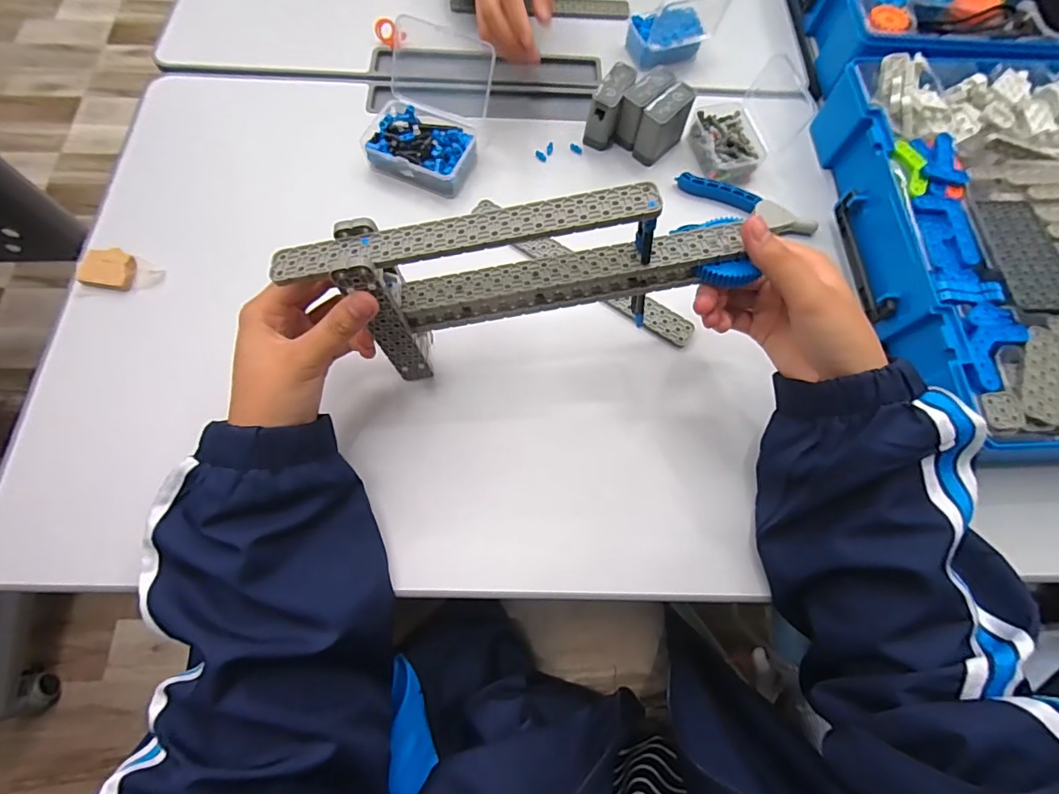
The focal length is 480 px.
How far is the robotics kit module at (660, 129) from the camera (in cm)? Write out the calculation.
Opposite edges: (677, 82), (648, 166)
Actual size ≈ 8.4 cm
Apparent size = √((677 − 648)² + (166 − 82)²) = 89 px
Distance = focal length × actual size ÷ apparent size = 480 × 8.4 ÷ 89 = 45.3 cm
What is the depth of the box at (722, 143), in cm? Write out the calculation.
Opposite edges: (732, 102), (733, 183)
Actual size ≈ 7.9 cm
Apparent size = √((733 − 732)² + (183 − 102)²) = 81 px
Distance = focal length × actual size ÷ apparent size = 480 × 7.9 ÷ 81 = 46.8 cm
